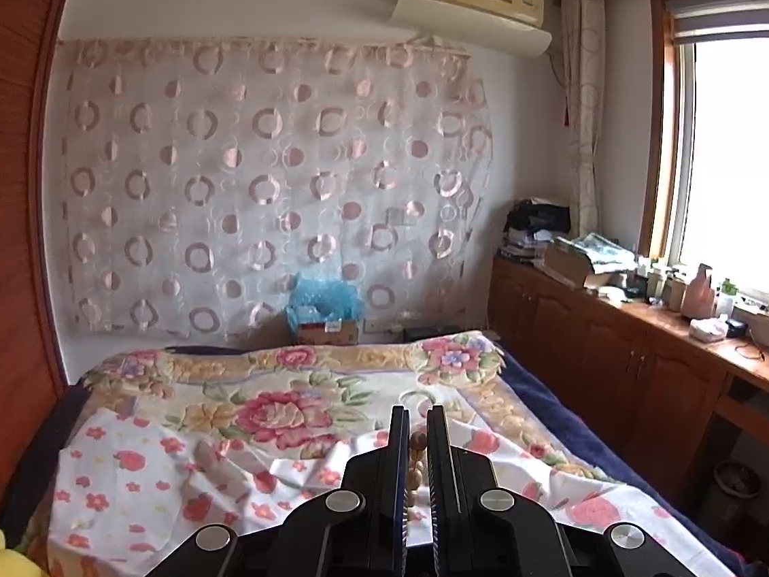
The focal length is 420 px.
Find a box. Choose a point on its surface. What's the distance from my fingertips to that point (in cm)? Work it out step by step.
Where the fingertips would meet: at (418, 424), depth ≈ 13.1 cm
Box: at (318, 332), depth ≈ 191.1 cm
Forward = object depth - fingertip depth = 191.1 - 13.1 = 178.0 cm
Right of the fingertips ≈ -46.5 cm
Down from the fingertips ≈ 4.6 cm
Straight-line distance = sqrt(forward^2 + right^2 + down^2) = sqrt(178.0^2 + (-46.5)^2 + 4.6^2) = 184.0 cm
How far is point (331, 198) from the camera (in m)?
1.973
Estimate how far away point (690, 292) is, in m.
1.470
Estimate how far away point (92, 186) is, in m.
1.471
